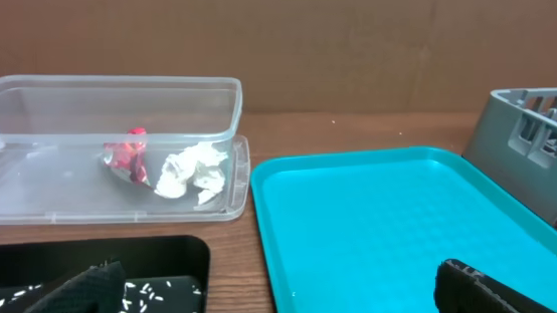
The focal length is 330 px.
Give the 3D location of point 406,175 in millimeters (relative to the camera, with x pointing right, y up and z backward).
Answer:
(174, -25, -440)

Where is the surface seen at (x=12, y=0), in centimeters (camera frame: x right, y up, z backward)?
(-39.4, 23.2, -48.3)

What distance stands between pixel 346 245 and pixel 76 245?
24.1cm

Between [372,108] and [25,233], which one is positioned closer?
[25,233]

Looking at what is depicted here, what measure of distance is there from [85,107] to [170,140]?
23.2cm

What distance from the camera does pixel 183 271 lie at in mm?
285

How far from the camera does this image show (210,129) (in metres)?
0.460

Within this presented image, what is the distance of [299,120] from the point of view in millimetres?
582

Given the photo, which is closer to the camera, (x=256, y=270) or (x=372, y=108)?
(x=256, y=270)

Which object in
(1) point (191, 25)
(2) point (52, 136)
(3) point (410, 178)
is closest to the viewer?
(2) point (52, 136)

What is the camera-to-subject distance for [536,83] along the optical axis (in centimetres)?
63.9

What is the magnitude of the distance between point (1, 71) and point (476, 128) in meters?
0.752

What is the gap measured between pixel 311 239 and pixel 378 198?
0.112 meters

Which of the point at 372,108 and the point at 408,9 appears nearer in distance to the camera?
the point at 408,9

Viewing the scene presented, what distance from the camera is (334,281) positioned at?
288mm

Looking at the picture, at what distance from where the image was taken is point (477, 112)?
64.9 cm

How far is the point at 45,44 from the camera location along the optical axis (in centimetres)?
51.8

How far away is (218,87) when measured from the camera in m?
0.427

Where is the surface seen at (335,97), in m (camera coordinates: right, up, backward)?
(0.107, 0.110, -0.612)

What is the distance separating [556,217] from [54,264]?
508mm

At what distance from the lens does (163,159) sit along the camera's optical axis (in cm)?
31.4

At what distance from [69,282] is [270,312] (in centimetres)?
22.0

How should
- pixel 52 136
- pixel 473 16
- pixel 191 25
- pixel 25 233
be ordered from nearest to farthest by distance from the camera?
pixel 52 136
pixel 25 233
pixel 191 25
pixel 473 16
